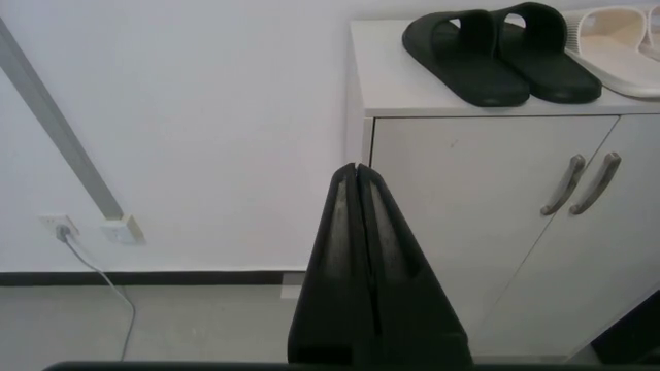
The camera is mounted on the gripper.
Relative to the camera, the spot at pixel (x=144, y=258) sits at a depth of 101.5 cm.
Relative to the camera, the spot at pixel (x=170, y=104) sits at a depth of 67.6 cm.
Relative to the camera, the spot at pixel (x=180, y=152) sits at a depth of 75.3 cm.
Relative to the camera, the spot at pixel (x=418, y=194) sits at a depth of 42.6 cm.
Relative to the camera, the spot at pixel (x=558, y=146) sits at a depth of 38.2 cm.
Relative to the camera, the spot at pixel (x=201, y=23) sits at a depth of 57.8 cm.
